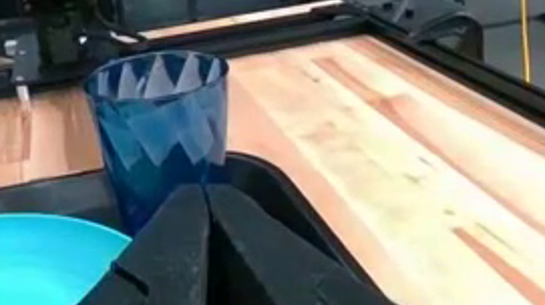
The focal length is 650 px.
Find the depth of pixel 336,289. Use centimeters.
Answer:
7.2 cm.
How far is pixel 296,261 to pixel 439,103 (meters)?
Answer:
roughly 0.554 m
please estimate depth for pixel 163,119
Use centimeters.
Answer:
Estimated at 35.4 cm.
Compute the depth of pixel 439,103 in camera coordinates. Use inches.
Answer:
24.1 in, roughly.
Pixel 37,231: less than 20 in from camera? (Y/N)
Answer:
Y
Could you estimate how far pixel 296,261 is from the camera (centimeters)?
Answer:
I'd estimate 7.9 cm.
